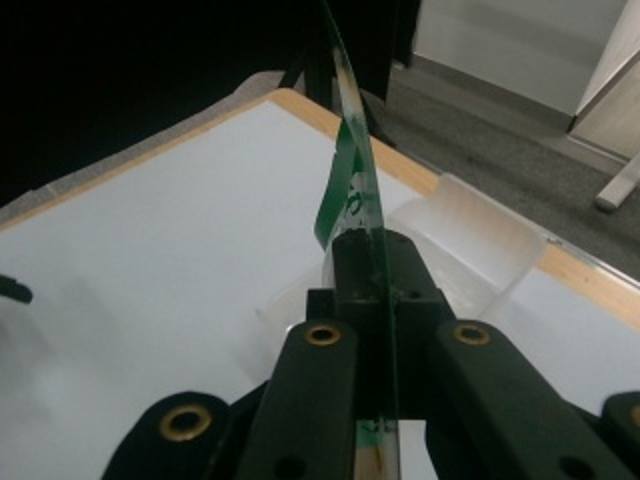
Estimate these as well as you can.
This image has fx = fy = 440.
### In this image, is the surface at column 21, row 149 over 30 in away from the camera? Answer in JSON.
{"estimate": true}

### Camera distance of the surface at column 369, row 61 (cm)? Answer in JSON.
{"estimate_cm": 146.6}

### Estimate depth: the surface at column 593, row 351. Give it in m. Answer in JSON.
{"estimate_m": 0.397}

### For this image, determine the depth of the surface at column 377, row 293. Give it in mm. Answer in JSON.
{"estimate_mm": 84}

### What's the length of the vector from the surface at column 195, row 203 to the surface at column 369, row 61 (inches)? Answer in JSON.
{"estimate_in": 44.5}

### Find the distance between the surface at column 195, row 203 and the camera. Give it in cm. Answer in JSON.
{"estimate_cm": 53.9}

